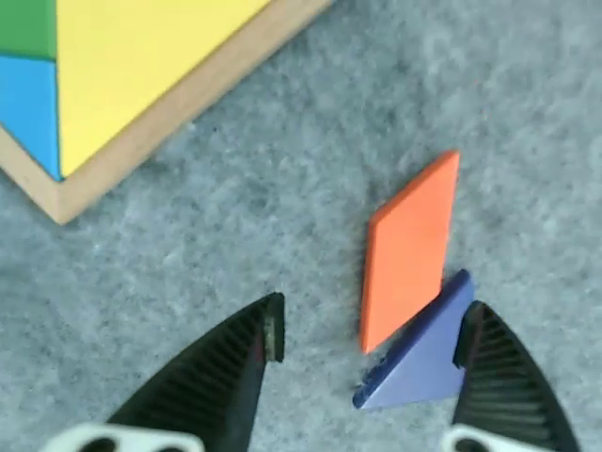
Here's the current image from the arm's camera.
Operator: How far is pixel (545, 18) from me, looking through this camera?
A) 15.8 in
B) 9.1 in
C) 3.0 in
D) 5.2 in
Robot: D)
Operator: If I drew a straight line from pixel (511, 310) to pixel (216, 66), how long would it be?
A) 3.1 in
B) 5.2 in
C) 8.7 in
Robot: B)
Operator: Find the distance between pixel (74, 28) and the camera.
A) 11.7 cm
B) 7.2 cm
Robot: A)
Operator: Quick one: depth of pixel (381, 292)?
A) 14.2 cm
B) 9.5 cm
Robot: A)
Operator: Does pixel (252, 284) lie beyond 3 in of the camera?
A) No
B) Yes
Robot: B)
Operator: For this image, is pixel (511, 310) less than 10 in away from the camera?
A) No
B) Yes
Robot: B)
